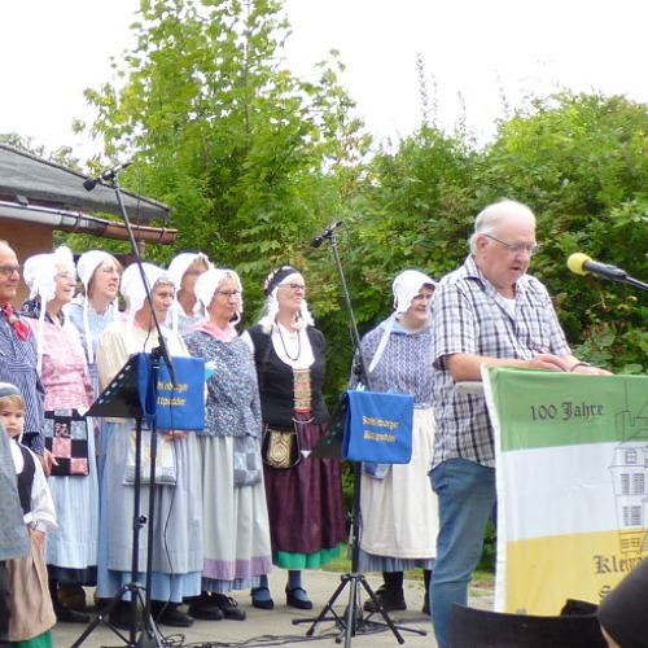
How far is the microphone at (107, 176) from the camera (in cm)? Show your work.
Edge pixels: (83, 187), (132, 164)
Actual span across the line of sight ≈ 27.8 cm
Apparent span = √((132 - 83)² + (187 - 164)²) = 54 px
Focal length ≈ 1250 px
Depth = focal length · actual span / apparent span = 1250 · 27.8 / 54 = 643.5 cm
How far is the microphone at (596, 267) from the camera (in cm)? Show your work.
Edge pixels: (567, 258), (623, 281)
Actual span across the line of sight ≈ 22.3 cm
Apparent span = √((623 - 567)² + (281 - 258)²) = 61 px
Depth = focal length · actual span / apparent span = 1250 · 22.3 / 61 = 457.0 cm
